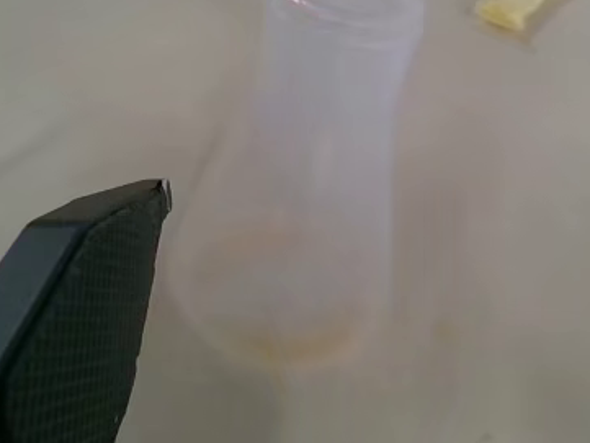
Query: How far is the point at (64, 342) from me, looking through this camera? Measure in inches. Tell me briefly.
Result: About 2.7 in from the camera.
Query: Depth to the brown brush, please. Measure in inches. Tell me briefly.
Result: I can't see the brown brush here.
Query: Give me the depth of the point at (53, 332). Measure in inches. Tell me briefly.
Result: It's roughly 2.7 in from the lens.
